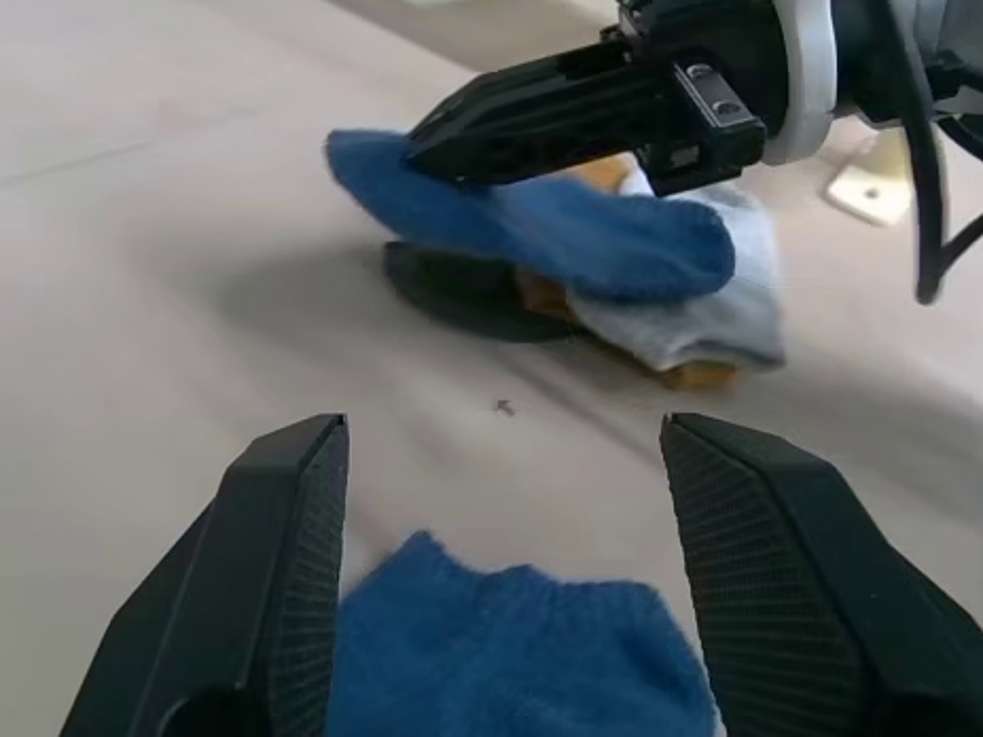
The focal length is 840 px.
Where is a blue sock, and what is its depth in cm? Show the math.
Pixel: (606, 244)
Opposite edges: (338, 179), (732, 269)
Apparent size = sqrt((732 - 338)^2 + (269 - 179)^2) = 404 px
Real size: about 14.7 cm
Depth = focal length * real size / apparent size = 840 * 14.7 / 404 = 30.6 cm
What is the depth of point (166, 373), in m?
0.253
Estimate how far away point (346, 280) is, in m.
0.311
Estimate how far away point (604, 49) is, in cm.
25.4
